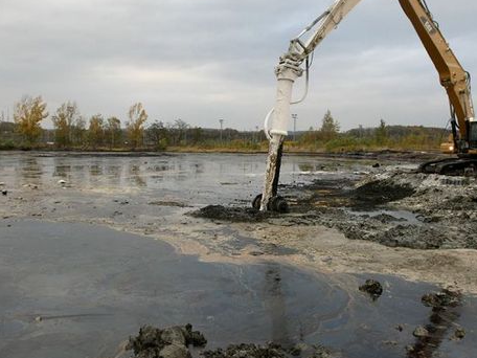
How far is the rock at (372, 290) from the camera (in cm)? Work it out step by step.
Edge pixels: (364, 282), (382, 294)
True size ≈ 28.5 cm
Apparent size = √((382 − 364)² + (294 − 282)²) = 22 px
Focal length ≈ 480 px
Distance = focal length × true size ÷ apparent size = 480 × 28.5 ÷ 22 = 621.8 cm
